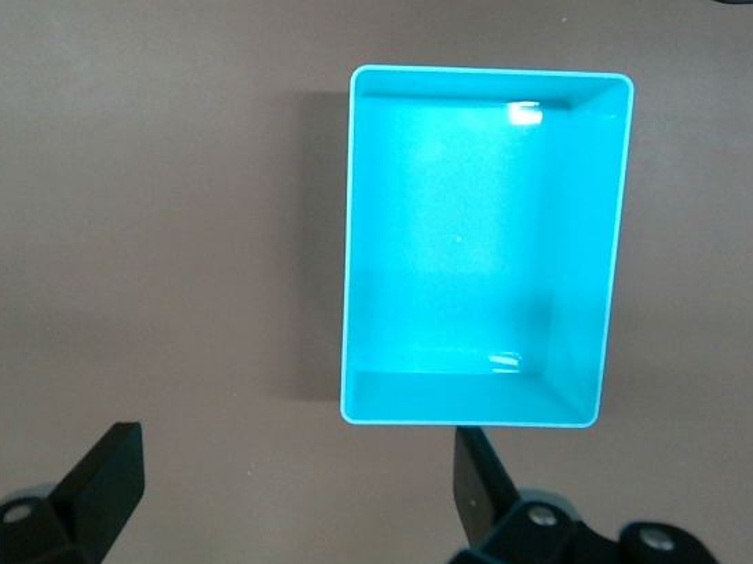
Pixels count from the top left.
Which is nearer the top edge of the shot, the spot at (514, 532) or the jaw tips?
the jaw tips
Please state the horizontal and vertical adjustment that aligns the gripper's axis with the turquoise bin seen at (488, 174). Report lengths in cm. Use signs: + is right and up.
(16.7, 8.7)
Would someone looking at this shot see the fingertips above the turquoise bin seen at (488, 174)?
no
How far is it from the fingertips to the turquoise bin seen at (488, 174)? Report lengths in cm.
43.4
